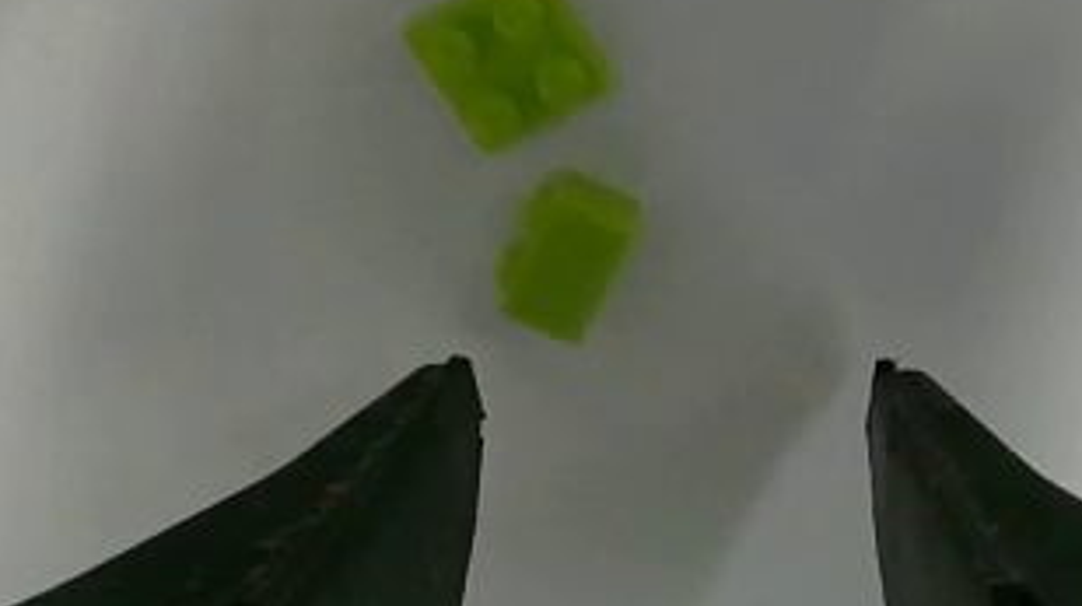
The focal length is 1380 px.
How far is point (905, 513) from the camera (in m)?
0.118
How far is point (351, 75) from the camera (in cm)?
14.1
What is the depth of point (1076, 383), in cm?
16.4
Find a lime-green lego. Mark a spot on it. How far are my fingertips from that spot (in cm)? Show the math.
Where the fingertips would meet: at (668, 400), depth ≈ 14.9 cm
Lime-green lego: at (502, 50), depth ≈ 13.9 cm
Ahead = object depth - fingertip depth = 13.9 - 14.9 = -1.0 cm
Right of the fingertips ≈ -1.6 cm
Down from the fingertips ≈ -3.7 cm
Straight-line distance = √(ahead² + right² + down²) = √((-1.0)² + (-1.6)² + (-3.7)²) = 4.2 cm
